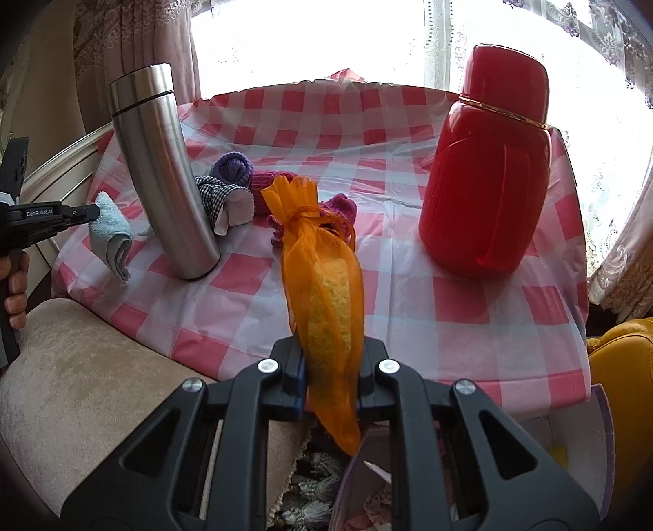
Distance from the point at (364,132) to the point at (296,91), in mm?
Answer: 204 mm
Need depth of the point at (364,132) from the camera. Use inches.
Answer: 21.2 in
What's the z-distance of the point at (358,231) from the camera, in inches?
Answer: 11.8 in
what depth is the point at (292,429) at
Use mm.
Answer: 153 mm
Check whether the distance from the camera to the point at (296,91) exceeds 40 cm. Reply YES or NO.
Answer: YES
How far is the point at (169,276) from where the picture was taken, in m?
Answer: 0.251 m
